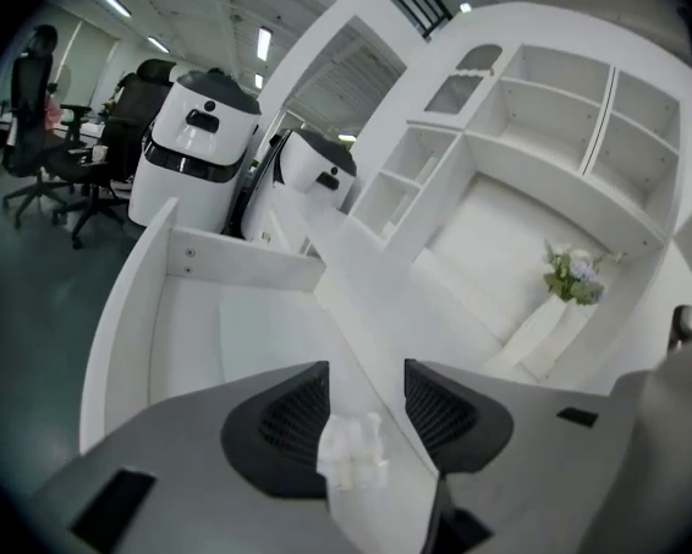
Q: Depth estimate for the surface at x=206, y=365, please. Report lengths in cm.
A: 17.4 centimeters from the camera.
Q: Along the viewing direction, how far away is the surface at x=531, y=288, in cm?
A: Around 47.9 centimeters.
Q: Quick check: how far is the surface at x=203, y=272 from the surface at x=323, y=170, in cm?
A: I'd say 101.5 centimeters.
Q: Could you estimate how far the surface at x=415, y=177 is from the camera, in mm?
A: It's 818 millimeters away.
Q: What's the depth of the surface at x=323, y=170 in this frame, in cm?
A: The camera is 104.1 centimeters from the surface at x=323, y=170.
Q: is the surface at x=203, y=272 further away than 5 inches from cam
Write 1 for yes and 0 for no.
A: 1
